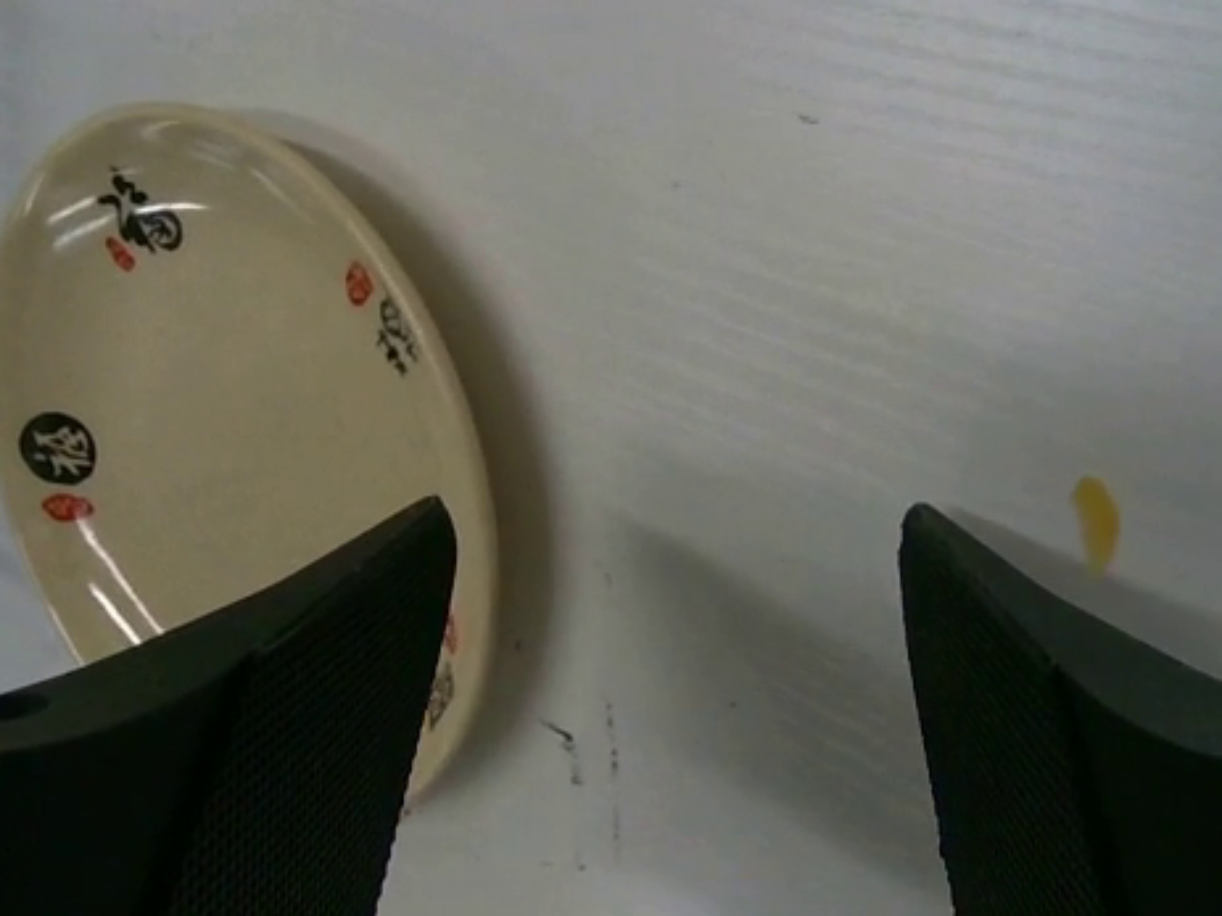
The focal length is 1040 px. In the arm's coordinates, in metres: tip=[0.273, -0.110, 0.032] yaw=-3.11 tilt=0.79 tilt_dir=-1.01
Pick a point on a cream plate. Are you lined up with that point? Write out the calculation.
Cream plate: pixel (223, 386)
Going straight down, the gripper lands at: (749, 478)
Gap right in the image ≈ -0.126 m
Gap up in the image ≈ 0.003 m
Image right, in the arm's axes = (cos(yaw), sin(yaw)) = (cos(-3.11), sin(-3.11)) = (-1.000, -0.032)
Image up, in the arm's axes = (-sin(yaw), cos(yaw)) = (0.032, -1.000)
Move = gap right × image right + gap up × image up = -0.126 × (-1.000, -0.032) + 0.003 × (0.032, -1.000) = (0.126, 0.001) m
Goal = tip + move = (0.273, -0.110) + (0.126, 0.001) = (0.399, -0.109) m
Distance to move = √(0.126² + 0.001²) = 0.126 m
Lined up (within 0.02 m)? 0.126 ≥ 0.02, so no
